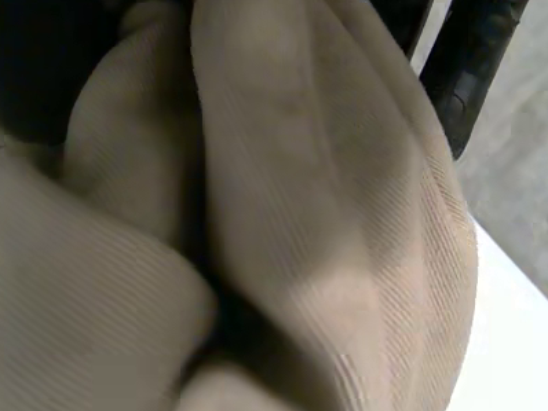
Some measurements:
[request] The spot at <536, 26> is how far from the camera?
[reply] 554 mm
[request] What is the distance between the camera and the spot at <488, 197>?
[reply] 579 mm
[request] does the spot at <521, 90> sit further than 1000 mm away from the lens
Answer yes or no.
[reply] No
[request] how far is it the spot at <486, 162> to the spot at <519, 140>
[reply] 40 mm
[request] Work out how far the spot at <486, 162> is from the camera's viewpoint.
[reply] 580 mm
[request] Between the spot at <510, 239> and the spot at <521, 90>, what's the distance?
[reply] 157 mm
